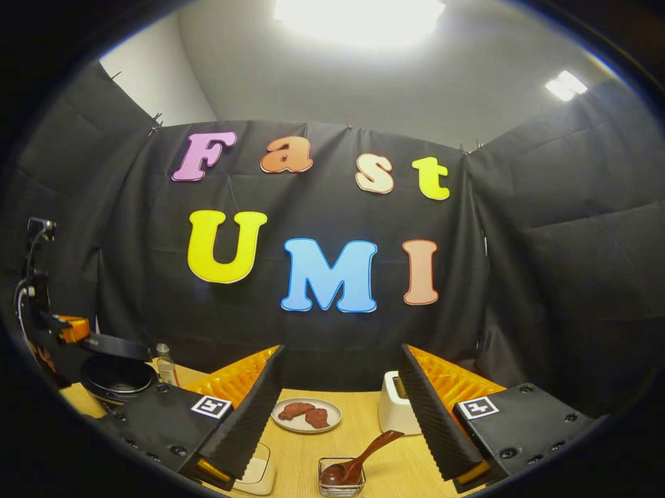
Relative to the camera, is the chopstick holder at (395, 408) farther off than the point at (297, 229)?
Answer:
no
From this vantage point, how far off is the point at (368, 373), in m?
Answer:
0.775 m
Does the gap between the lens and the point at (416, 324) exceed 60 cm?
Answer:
yes
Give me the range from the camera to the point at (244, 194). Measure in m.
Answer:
0.910 m
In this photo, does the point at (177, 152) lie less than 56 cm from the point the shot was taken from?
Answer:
no
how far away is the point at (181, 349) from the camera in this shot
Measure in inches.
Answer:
28.6 in
